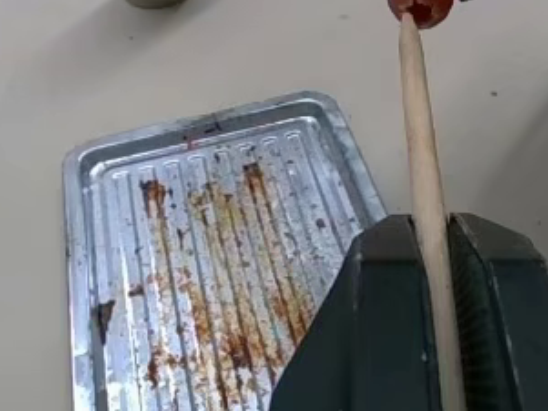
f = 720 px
nearer the camera, the wooden skewer located at (428,170) or the tray located at (106,299) - the wooden skewer
depth at the spot at pixel (206,173) - 355 millimetres
lens-to-spot at pixel (408,37) distance - 138 millimetres
greater camera distance (the spot at pixel (514,77), the spot at pixel (177,351)) - the spot at pixel (514,77)
